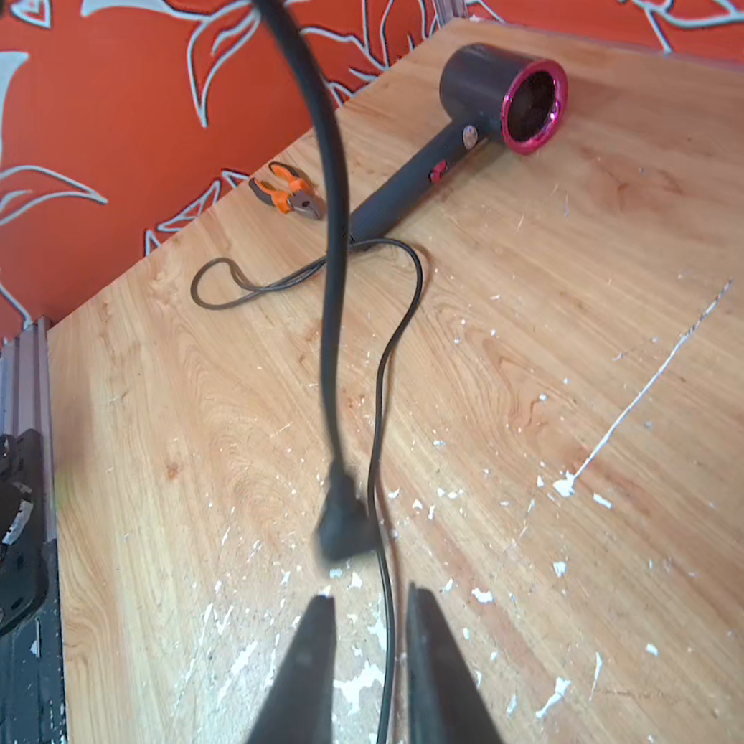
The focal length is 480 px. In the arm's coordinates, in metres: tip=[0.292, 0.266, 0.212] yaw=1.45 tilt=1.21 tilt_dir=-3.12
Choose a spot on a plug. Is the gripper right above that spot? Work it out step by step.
Plug: pixel (346, 531)
Spot straight below the gripper: (518, 723)
Error right in the picture ≈ -0.094 m
Error up in the picture ≈ 0.098 m
Picture right, in the arm's axes = (cos(yaw), sin(yaw)) = (cos(1.45), sin(1.45)) = (0.121, 0.993)
Picture up, in the arm's axes = (-sin(yaw), cos(yaw)) = (-0.993, 0.121)
Move = error right * picture right + error up * picture up = -0.094 * (0.121, 0.993) + 0.098 * (-0.993, 0.121) = (-0.109, -0.081) m
Goal = tip + move = (0.292, 0.266) + (-0.109, -0.081) = (0.183, 0.185) m
Distance to move = sqrt((-0.109)^2 + (-0.081)^2) = 0.136 m
Lined up (within 0.02 m)? 0.136 >= 0.02, so no
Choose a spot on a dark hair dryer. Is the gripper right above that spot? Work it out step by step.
Dark hair dryer: pixel (504, 92)
Spot straight below the gripper: (518, 723)
Error right in the picture ≈ 0.078 m (as if seen from straight overhead; perspective puts the point's pixel left of the landing spot)
Error up in the picture ≈ 0.414 m
Picture right, in the arm's axes = (cos(yaw), sin(yaw)) = (cos(1.45), sin(1.45)) = (0.121, 0.993)
Picture up, in the arm's axes = (-sin(yaw), cos(yaw)) = (-0.993, 0.121)
Move = error right * picture right + error up * picture up = 0.078 * (0.121, 0.993) + 0.414 * (-0.993, 0.121) = (-0.402, 0.128) m
Goal = tip + move = (0.292, 0.266) + (-0.402, 0.128) = (-0.110, 0.394) m
Distance to move = sqrt((-0.402)^2 + 0.128^2) = 0.422 m
Lined up (within 0.02 m)? 0.422 >= 0.02, so no
